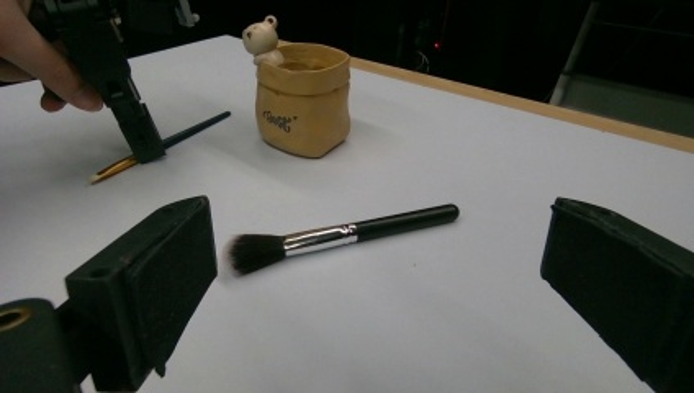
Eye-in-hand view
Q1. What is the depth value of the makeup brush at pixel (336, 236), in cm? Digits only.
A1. 21.8

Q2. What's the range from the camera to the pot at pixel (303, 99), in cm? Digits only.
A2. 27.4

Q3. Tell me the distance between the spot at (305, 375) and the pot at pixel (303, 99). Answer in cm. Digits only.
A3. 19.4

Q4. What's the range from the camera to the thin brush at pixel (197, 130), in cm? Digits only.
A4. 34.7

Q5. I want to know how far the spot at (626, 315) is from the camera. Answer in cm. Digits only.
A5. 6.9

